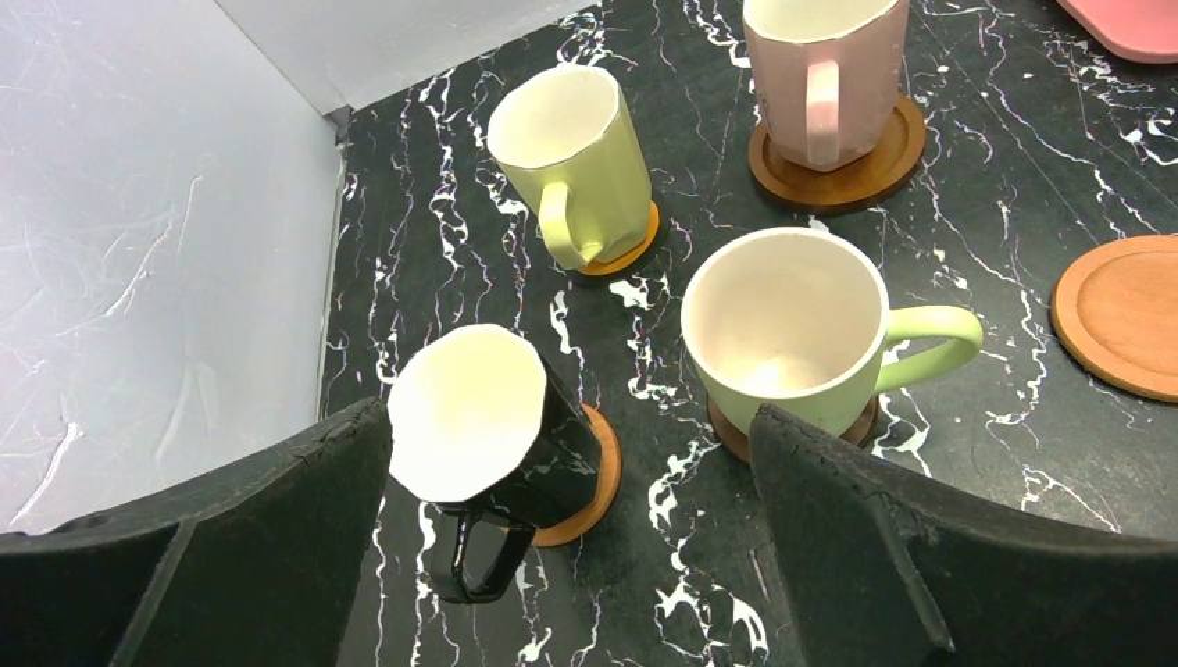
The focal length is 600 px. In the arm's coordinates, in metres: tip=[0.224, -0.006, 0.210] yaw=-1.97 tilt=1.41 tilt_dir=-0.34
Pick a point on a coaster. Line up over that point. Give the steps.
Coaster: pixel (1114, 299)
Spot straight below the gripper: (703, 555)
Error right in the image ~ 0.216 m
Error up in the image ~ 0.106 m
Image right, in the arm's axes = (cos(yaw), sin(yaw)) = (cos(-1.97), sin(-1.97)) = (-0.389, -0.921)
Image up, in the arm's axes = (-sin(yaw), cos(yaw)) = (0.921, -0.389)
Move = error right * image right + error up * image up = 0.216 * (-0.389, -0.921) + 0.106 * (0.921, -0.389) = (0.014, -0.240) m
Goal = tip + move = (0.224, -0.006) + (0.014, -0.240) = (0.238, -0.246) m
Distance to move = sqrt(0.014**2 + (-0.240)**2) = 0.240 m
Lined up before moving (within 0.02 m)? 0.240 >= 0.02, so no
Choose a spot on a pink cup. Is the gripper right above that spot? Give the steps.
Pink cup: pixel (824, 45)
Spot straight below the gripper: (703, 555)
Error right in the image ~ 0.101 m
Error up in the image ~ 0.213 m
Image right, in the arm's axes = (cos(yaw), sin(yaw)) = (cos(-1.97), sin(-1.97)) = (-0.389, -0.921)
Image up, in the arm's axes = (-sin(yaw), cos(yaw)) = (0.921, -0.389)
Move = error right * image right + error up * image up = 0.101 * (-0.389, -0.921) + 0.213 * (0.921, -0.389) = (0.157, -0.176) m
Goal = tip + move = (0.224, -0.006) + (0.157, -0.176) = (0.381, -0.182) m
Distance to move = sqrt(0.157**2 + (-0.176)**2) = 0.236 m
Lined up (within 0.02 m)? 0.236 >= 0.02, so no
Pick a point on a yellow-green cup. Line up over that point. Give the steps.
Yellow-green cup: pixel (561, 142)
Spot straight below the gripper: (703, 555)
Error right in the image ~ -0.046 m
Error up in the image ~ 0.220 m
Image right, in the arm's axes = (cos(yaw), sin(yaw)) = (cos(-1.97), sin(-1.97)) = (-0.389, -0.921)
Image up, in the arm's axes = (-sin(yaw), cos(yaw)) = (0.921, -0.389)
Move = error right * image right + error up * image up = -0.046 * (-0.389, -0.921) + 0.220 * (0.921, -0.389) = (0.221, -0.043) m
Goal = tip + move = (0.224, -0.006) + (0.221, -0.043) = (0.445, -0.049) m
Distance to move = sqrt(0.221**2 + (-0.043)**2) = 0.225 m
Lined up before moving (within 0.02 m)? 0.225 >= 0.02, so no
